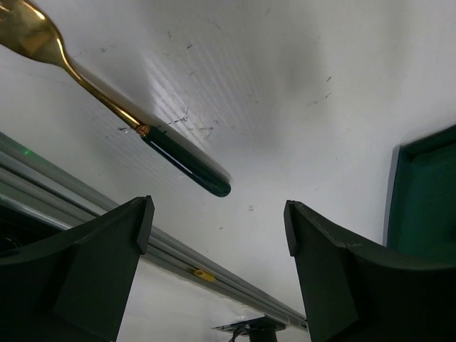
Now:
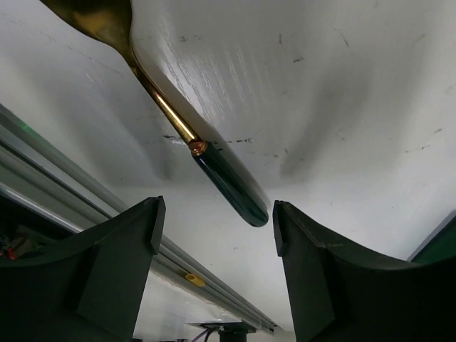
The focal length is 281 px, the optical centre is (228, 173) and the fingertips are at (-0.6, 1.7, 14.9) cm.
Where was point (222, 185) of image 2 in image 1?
[176, 161]
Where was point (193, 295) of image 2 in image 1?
[203, 289]
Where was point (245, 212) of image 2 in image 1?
[206, 184]
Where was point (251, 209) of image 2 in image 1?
[209, 179]
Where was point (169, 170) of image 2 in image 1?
[134, 158]
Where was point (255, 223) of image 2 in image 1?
[220, 193]
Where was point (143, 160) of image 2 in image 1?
[110, 154]
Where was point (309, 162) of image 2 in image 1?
[240, 129]
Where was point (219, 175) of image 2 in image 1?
[170, 152]
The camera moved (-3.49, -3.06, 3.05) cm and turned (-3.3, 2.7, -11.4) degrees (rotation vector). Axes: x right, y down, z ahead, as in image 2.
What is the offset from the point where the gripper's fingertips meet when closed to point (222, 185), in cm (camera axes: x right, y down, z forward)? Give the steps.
Match in image 1: (176, 161)
Lens distortion: small
Corrected for the turn = (176, 161) rotated by (3.3, -2.7, 11.4) degrees = (167, 133)
Disparity in x = 167 - 222 = -55 px
Pixels from centre = 167 - 228 = -61 px
Depth = (focal length * move right - pixels from centre * move ahead) / disparity = (281 * (-3.49) - (-61) * 3.05) / (-55) = (-980.69 - (-186.05)) / (-55) = -794.64 / (-55) = 14.4 cm
Right of the camera = (x - centre x) * depth / focal length = (222 - 228) * 14.4 / 281 = -0.3 cm
Down from the camera = (y - centre y) * depth / focal length = (185 - 173) * 14.4 / 281 = 0.6 cm
Offset = (right, down, depth) - fingertips = (-0.3, 0.6, 14.4) - (-0.6, 1.7, 14.9) = (0.3, -1.1, -0.5) cm
Between the fingers? maybe
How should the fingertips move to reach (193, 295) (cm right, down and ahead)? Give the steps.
Match in image 1: (203, 289)
Lens distortion: small
Corrected for the turn = (203, 289) rotated by (3.3, -2.7, 11.4) degrees = (170, 263)
Disparity in y = 263 - 295 = -32 px
Pixels from centre = 263 - 173 = 90 px
Depth = (focal length * move down - pixels from centre * move ahead) / disparity = (281 * (-3.06) - 90 * 3.05) / (-32) = (-859.86 - 274.5) / (-32) = -1134.36 / (-32) = 35.4 cm
Right of the camera = (x - centre x) * depth / focal length = (193 - 228) * 35.4 / 281 = -4.4 cm
Down from the camera = (y - centre y) * depth / focal length = (295 - 173) * 35.4 / 281 = 15.4 cm
Offset = (right, down, depth) - fingertips = (-4.4, 15.4, 35.4) - (-0.6, 1.7, 14.9) = (-3.8, 13.7, 20.5) cm
Between the fingers? no
